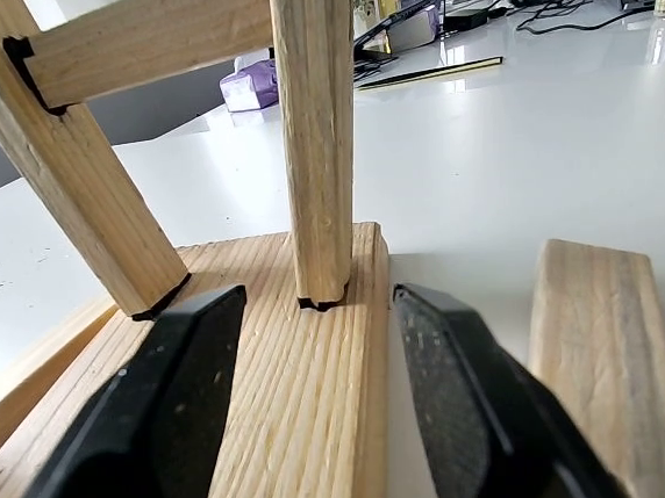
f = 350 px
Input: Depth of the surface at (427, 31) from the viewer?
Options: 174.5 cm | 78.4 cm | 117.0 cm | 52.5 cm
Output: 78.4 cm
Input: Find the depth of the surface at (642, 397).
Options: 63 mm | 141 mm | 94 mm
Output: 94 mm
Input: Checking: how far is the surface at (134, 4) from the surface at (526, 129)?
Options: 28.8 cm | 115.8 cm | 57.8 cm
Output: 28.8 cm
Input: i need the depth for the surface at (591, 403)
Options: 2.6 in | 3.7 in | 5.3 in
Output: 3.7 in
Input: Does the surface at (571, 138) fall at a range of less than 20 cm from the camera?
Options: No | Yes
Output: No
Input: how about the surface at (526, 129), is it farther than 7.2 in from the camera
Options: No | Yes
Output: Yes
